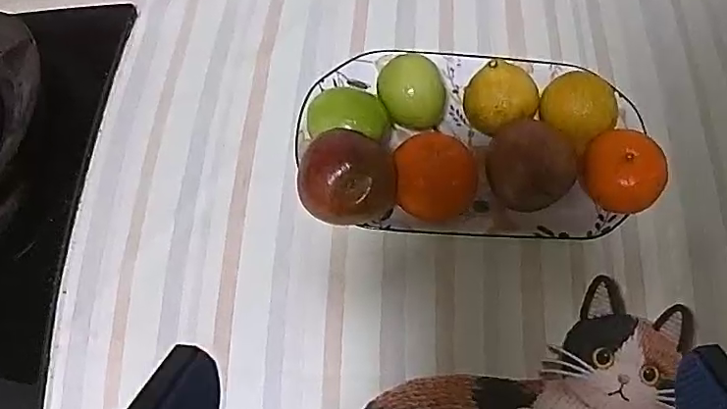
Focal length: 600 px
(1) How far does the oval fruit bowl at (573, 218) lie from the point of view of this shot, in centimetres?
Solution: The camera is 44.8 cm from the oval fruit bowl at (573, 218).
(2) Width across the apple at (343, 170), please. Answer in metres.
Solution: It measures about 0.064 m.
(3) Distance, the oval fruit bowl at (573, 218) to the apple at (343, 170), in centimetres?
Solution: They're about 18.0 cm apart.
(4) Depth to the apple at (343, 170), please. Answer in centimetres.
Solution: I'd say 37.4 cm.
